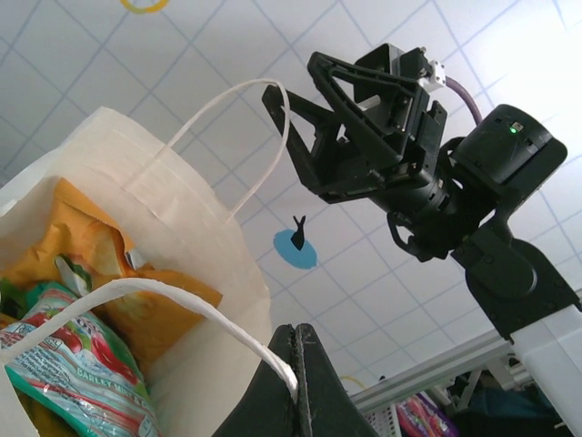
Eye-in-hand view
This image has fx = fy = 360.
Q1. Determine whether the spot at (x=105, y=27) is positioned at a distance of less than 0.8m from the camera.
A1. Yep.

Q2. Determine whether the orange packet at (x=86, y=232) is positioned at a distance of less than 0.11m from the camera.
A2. Nope.

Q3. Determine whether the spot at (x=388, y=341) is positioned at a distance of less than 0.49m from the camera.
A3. Nope.

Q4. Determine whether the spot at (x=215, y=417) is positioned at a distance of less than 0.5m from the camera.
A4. Yep.

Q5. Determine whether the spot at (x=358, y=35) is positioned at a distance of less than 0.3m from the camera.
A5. Nope.

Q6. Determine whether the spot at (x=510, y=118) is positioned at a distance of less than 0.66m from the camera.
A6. Yep.

